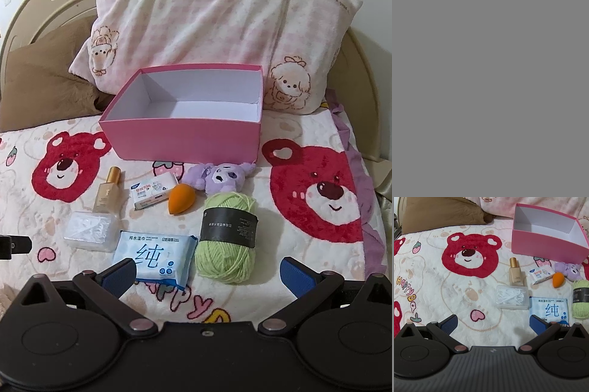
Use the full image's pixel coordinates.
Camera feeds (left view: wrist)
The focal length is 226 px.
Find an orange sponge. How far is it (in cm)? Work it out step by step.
Position in the image: (181, 199)
Edge pixels: (180, 213), (184, 183)
Apparent size = √((184 − 180)² + (213 − 183)²) = 30 px
Actual size ≈ 4.7 cm
Depth = focal length × actual size ÷ apparent size = 226 × 4.7 ÷ 30 = 35.4 cm
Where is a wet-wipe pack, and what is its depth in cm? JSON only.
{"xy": [154, 258], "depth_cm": 30.4}
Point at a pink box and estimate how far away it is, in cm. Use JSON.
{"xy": [185, 136], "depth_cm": 33.8}
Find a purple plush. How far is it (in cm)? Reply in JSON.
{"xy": [222, 178], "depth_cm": 34.3}
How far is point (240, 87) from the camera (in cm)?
43.1
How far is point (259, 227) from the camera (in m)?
0.33
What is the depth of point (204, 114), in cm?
46.2
